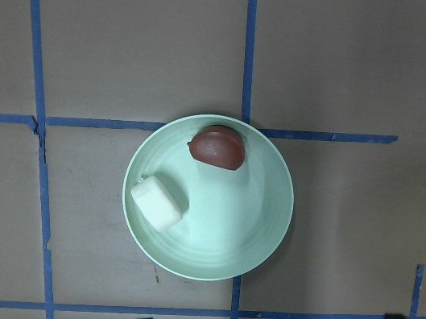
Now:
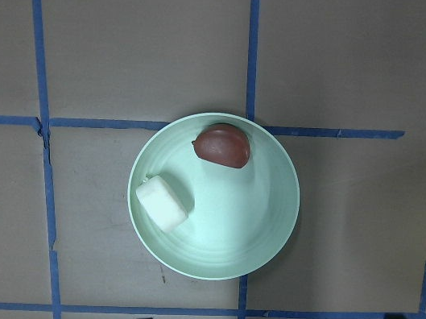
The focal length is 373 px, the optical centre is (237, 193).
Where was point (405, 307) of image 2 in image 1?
[397, 309]
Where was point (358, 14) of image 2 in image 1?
[354, 20]
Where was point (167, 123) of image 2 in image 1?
[162, 124]
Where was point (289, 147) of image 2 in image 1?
[284, 149]
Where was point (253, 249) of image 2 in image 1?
[246, 250]
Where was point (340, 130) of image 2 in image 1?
[334, 134]
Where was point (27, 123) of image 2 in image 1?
[23, 122]
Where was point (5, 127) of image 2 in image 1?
[1, 125]
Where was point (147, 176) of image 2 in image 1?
[143, 176]
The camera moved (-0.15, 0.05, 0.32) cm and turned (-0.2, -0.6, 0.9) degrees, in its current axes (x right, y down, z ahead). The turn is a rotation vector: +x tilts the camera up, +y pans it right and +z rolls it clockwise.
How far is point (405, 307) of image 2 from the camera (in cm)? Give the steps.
Same point in image 1: (397, 309)
Lens distortion: small
With the camera's turn undone = (397, 309) rotated by (0.2, 0.6, -0.9) degrees = (403, 306)
Disparity in x = 403 - 405 = -2 px, too small to triangulate
Estimated depth ≈ 49.6 cm
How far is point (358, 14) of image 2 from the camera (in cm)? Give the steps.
Same point in image 1: (354, 20)
Lens distortion: small
With the camera's turn undone = (354, 20) rotated by (0.2, 0.6, -0.9) degrees = (356, 16)
Disparity in x = 356 - 358 = -2 px, too small to triangulate
Estimated depth ≈ 42.1 cm
